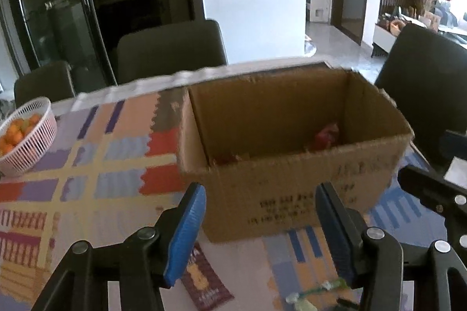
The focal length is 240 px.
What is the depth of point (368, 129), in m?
0.305
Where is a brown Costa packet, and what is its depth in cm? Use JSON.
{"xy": [205, 283], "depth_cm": 23.6}
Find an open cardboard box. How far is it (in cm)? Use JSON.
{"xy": [295, 197], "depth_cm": 23.1}
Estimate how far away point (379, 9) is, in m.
2.108
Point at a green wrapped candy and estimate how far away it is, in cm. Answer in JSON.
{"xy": [306, 308], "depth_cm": 20.7}
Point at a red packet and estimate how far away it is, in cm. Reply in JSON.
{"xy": [328, 136], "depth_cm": 34.7}
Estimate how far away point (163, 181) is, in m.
0.366
